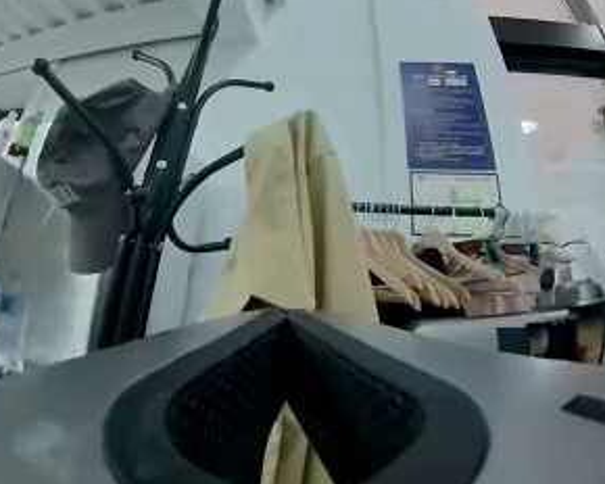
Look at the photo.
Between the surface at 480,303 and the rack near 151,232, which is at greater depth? The surface at 480,303
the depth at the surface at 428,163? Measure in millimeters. 995 millimeters
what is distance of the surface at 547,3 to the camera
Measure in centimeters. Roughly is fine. 142 centimeters
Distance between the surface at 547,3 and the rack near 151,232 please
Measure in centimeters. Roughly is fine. 261 centimeters
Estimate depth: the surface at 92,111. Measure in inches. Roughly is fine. 13 inches
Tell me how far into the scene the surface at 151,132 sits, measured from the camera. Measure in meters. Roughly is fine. 0.39 meters
